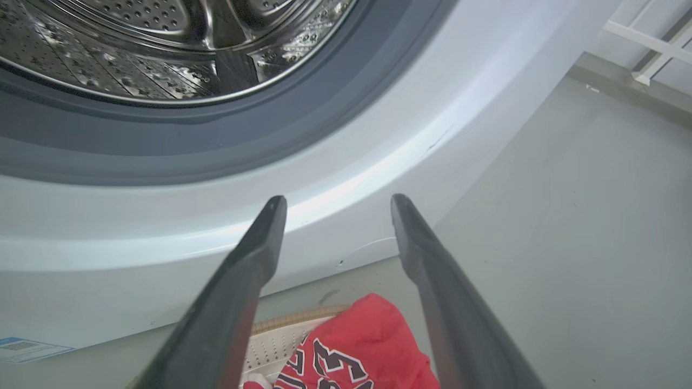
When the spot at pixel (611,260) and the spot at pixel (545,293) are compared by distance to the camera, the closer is the spot at pixel (545,293).
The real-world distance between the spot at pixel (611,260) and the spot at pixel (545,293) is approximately 24.2 cm.
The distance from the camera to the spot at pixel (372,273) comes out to 48.3 cm.
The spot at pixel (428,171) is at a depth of 26.7 cm.
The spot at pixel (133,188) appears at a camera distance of 18.4 cm.
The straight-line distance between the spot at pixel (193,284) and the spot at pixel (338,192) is 19.6 cm.
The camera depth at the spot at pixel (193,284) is 29.2 cm.
